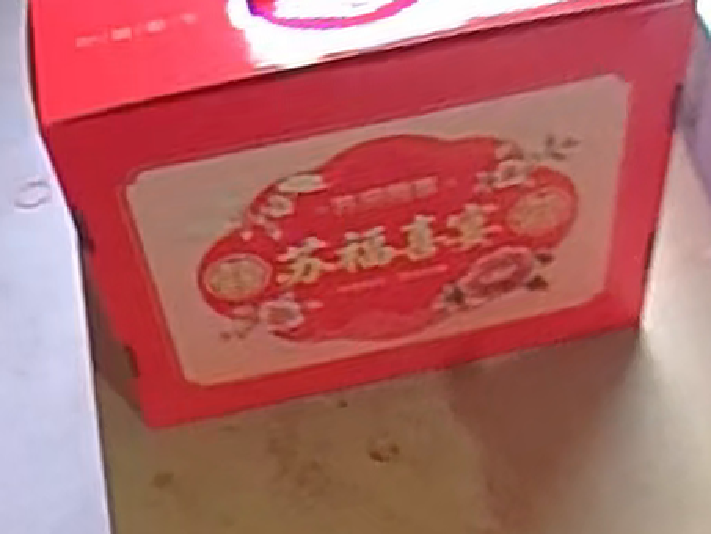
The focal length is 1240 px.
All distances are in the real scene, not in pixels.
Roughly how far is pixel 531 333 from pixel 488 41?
0.828ft

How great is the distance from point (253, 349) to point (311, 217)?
0.118 metres

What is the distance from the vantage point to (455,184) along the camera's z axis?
68.9cm

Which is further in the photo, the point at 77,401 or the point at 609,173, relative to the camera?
the point at 77,401

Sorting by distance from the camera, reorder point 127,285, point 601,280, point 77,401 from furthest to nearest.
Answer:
point 77,401
point 601,280
point 127,285

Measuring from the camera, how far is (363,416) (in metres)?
0.814

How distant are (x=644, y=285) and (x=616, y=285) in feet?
0.103

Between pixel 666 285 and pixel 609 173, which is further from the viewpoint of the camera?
pixel 666 285

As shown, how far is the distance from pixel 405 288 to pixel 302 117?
15.8 cm

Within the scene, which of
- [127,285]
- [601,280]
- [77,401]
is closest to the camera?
[127,285]

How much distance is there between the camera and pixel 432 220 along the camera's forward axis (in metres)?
0.708

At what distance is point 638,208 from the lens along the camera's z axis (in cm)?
75.0

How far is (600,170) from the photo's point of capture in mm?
714

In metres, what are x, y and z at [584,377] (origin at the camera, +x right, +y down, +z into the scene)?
(0.150, 0.073, 0.814)

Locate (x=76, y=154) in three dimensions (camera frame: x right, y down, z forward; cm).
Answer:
(-14.2, -5.7, 63.0)

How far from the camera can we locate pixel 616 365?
2.690 feet

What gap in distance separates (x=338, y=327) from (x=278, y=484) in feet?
0.360

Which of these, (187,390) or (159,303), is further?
(187,390)

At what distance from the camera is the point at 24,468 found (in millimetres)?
1560

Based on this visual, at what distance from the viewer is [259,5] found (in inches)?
25.59

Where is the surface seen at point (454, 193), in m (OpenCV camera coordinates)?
(0.055, -0.041, 0.695)

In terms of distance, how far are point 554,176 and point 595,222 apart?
5.7 cm

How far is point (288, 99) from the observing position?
0.622 meters
